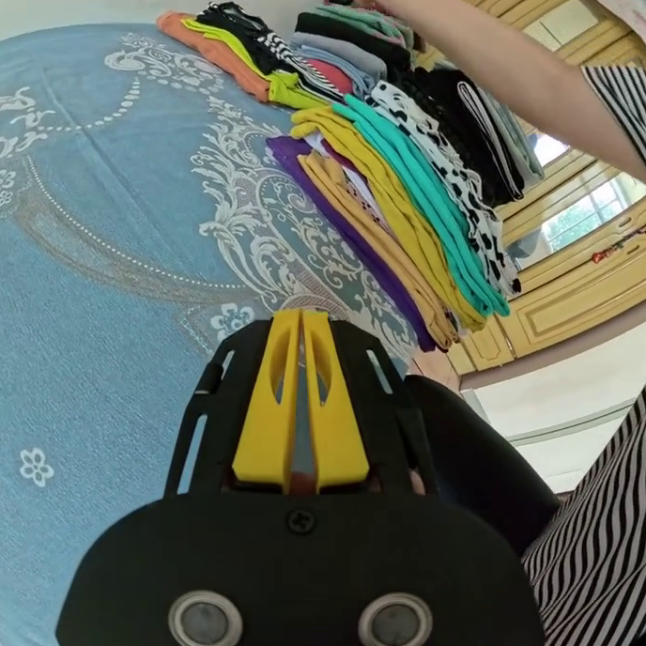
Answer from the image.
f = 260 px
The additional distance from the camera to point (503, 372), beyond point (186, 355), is 1556 millimeters.
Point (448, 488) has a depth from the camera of 278 millimeters.
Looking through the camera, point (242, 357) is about 93 millimeters away.
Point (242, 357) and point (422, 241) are 361 millimeters apart.
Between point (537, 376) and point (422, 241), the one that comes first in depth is point (422, 241).
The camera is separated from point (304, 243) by 343 millimeters.
